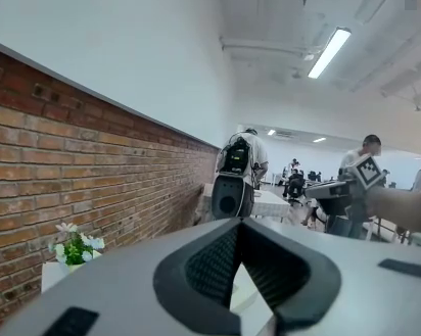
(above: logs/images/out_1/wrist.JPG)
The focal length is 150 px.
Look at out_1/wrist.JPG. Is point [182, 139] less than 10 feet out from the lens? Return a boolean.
true
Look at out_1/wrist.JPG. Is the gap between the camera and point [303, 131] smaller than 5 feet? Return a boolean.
false
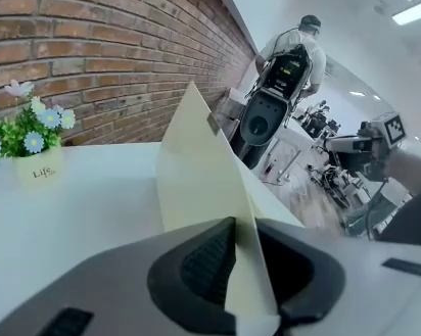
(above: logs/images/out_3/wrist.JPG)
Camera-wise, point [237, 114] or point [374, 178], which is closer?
point [374, 178]
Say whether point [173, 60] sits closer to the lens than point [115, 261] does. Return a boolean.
false
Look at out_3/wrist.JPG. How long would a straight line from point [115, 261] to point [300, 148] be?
~6.6 feet
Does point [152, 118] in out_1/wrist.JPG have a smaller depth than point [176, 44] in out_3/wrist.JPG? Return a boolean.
false
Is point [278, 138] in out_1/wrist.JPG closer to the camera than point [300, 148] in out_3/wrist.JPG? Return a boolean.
false
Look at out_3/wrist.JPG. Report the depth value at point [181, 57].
~2.7 feet
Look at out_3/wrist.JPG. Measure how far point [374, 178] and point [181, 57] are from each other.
~3.5 feet
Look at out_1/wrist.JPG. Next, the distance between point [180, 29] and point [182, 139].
~3.5 feet
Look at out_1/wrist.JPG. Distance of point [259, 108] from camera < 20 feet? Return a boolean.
true
